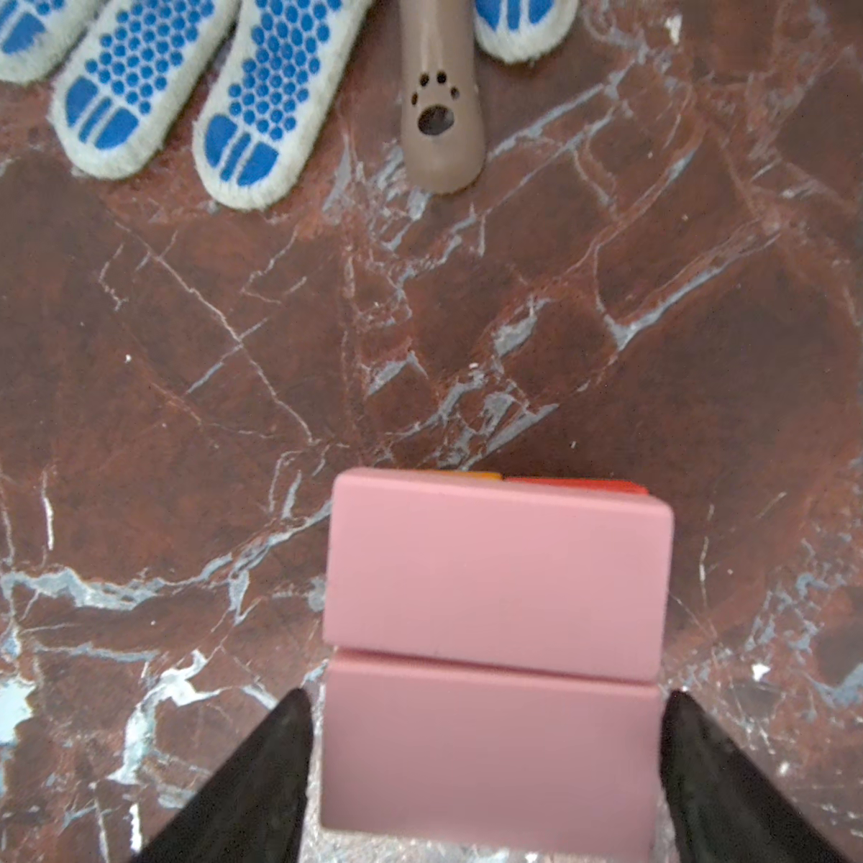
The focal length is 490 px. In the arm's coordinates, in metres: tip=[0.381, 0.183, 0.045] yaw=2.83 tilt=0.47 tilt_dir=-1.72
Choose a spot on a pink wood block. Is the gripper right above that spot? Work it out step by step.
Pink wood block: pixel (472, 570)
Going straight down, the gripper lands at: (476, 713)
Error right in the image: about 0.000 m
Error up in the image: about 0.028 m
Image right, in the arm's axes = (cos(yaw), sin(yaw)) = (cos(2.83), sin(2.83)) = (-0.952, 0.307)
Image up, in the arm's axes = (-sin(yaw), cos(yaw)) = (-0.307, -0.952)
Move = error right * image right + error up * image up = 0.000 * (-0.952, 0.307) + 0.028 * (-0.307, -0.952) = (-0.009, -0.027) m
New position = tip + move = (0.381, 0.183) + (-0.009, -0.027) = (0.372, 0.156) m
Distance to move = sqrt((-0.009)^2 + (-0.027)^2) = 0.028 m
Lined up (within 0.02 m)? 0.028 >= 0.02, so no
